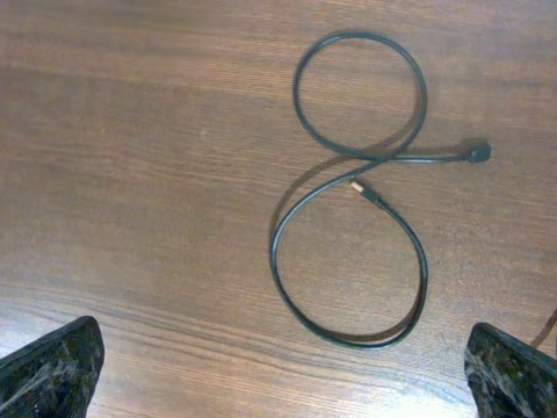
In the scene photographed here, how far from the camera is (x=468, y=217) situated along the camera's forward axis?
368mm

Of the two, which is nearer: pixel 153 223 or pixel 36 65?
pixel 153 223

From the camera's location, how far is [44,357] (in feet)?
0.241

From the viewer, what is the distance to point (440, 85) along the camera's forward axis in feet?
1.256

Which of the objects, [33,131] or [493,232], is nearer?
[493,232]

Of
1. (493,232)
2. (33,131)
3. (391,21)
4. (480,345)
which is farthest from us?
(33,131)

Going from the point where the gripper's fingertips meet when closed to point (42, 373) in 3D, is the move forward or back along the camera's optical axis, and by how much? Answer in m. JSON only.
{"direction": "back", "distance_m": 0.023}

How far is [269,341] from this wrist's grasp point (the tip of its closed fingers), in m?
0.297

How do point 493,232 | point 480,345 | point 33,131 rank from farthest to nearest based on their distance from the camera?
point 33,131, point 493,232, point 480,345

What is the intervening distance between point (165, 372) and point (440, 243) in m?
0.304

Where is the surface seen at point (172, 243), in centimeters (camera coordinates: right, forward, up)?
(-11.0, 39.4, -3.5)

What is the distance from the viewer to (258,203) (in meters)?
0.389

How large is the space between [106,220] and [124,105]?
0.126 m

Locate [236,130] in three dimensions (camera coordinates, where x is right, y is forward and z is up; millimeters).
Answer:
(-44, 399, 83)

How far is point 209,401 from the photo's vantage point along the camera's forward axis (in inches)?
14.77

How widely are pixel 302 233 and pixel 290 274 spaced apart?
4.2 cm

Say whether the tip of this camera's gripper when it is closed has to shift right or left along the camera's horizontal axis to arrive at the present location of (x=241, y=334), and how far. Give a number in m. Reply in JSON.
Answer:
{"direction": "left", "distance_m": 0.038}

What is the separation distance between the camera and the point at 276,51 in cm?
40.3

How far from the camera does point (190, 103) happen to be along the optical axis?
0.406 m

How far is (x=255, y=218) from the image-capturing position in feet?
1.272

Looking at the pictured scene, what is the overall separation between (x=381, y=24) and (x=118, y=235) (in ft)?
1.166

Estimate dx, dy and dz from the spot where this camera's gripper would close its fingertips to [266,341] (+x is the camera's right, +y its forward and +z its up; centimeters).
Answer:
(-1.4, 28.0, -9.8)

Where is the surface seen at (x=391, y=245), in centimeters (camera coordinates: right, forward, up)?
(11.3, 37.3, -3.6)

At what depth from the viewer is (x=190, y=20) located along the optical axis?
0.415m

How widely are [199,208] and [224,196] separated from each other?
29 millimetres

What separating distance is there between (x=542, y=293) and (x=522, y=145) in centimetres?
14.6
